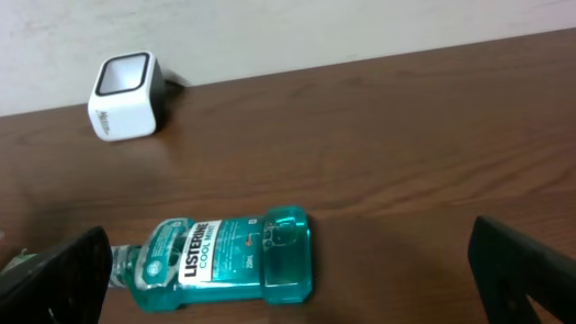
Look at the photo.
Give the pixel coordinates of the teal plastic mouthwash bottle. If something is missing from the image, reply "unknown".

<222, 256>

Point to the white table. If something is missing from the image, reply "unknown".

unknown

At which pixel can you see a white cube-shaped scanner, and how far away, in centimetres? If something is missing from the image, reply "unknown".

<123, 97>, 47.1 centimetres

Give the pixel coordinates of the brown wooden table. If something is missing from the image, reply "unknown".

<429, 148>

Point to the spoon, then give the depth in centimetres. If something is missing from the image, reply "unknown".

unknown

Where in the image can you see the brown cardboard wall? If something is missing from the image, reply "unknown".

unknown

